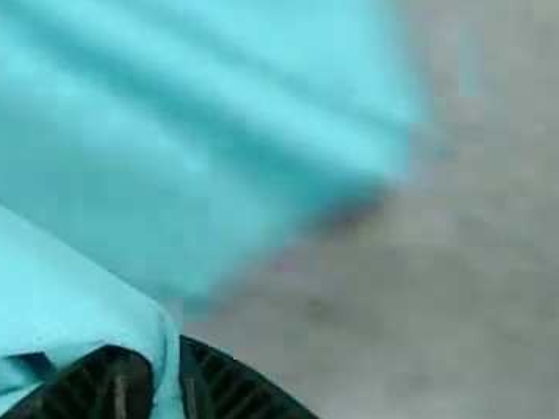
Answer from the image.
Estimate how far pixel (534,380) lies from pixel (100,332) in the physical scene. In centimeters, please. About 11.4 cm
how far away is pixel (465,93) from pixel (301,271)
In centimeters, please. About 5.6 cm
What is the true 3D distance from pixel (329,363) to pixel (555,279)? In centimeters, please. About 5.7 cm
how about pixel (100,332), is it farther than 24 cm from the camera Nope
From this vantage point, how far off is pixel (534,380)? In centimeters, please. About 18.5 cm
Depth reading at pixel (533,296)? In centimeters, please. About 18.1 cm
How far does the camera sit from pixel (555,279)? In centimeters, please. About 18.1 cm
